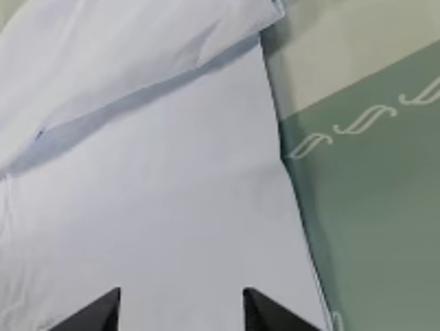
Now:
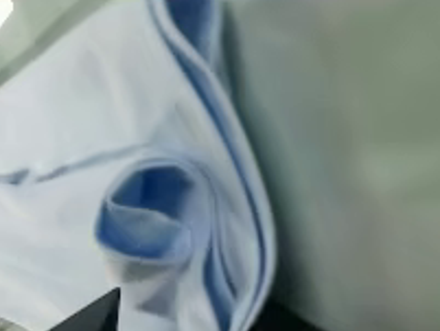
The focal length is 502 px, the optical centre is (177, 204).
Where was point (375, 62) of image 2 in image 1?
out of view
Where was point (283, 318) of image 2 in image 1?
on the gripper
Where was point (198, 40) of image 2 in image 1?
out of view
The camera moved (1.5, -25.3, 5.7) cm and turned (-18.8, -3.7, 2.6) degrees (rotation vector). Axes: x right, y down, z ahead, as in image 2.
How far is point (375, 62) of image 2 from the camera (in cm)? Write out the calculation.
Same point in image 1: out of view, so can't triangulate
Depth by eye ≈ 11.1 cm
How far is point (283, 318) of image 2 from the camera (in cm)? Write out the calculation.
Same point in image 1: it moves with the camera, so can't triangulate
Depth by eye ≈ 16.0 cm
